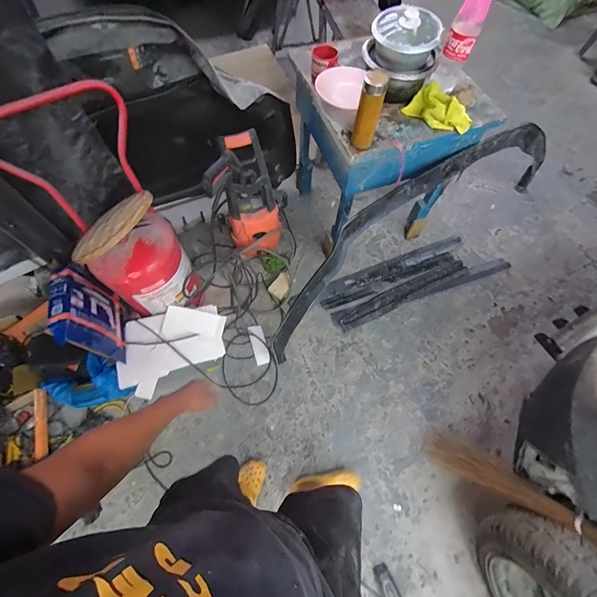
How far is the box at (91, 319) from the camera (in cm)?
119.1
